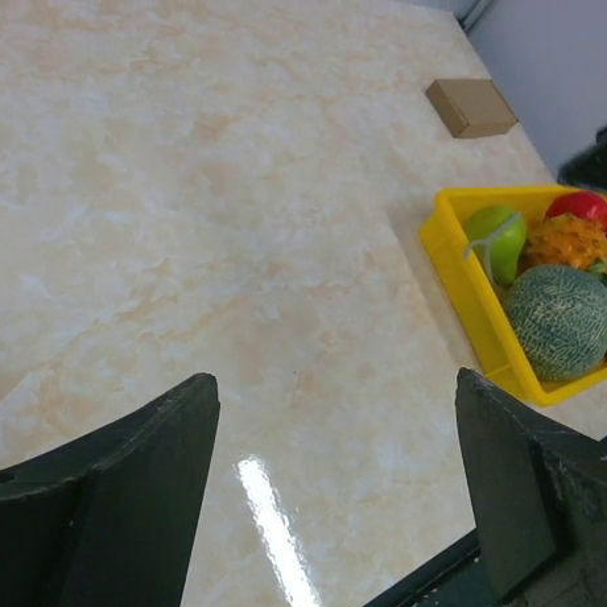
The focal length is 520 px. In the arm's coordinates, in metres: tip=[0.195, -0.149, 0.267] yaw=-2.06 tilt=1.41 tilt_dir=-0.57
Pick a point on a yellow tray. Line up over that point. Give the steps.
Yellow tray: at (475, 302)
Where the gripper would land: (163, 512)
Error right in the image ≈ 0.274 m
Error up in the image ≈ 0.222 m
Image right, in the arm's axes = (cos(yaw), sin(yaw)) = (cos(-2.06), sin(-2.06)) = (-0.470, -0.883)
Image up, in the arm's axes = (-sin(yaw), cos(yaw)) = (0.883, -0.470)
Move = error right × image right + error up × image up = 0.274 × (-0.470, -0.883) + 0.222 × (0.883, -0.470) = (0.067, -0.346) m
Target = tip + move = (0.195, -0.149) + (0.067, -0.346) = (0.262, -0.495) m
Distance to move = √(0.067² + (-0.346)²) = 0.352 m
Lined up before moving (within 0.02 m)? 0.352 ≥ 0.02, so no
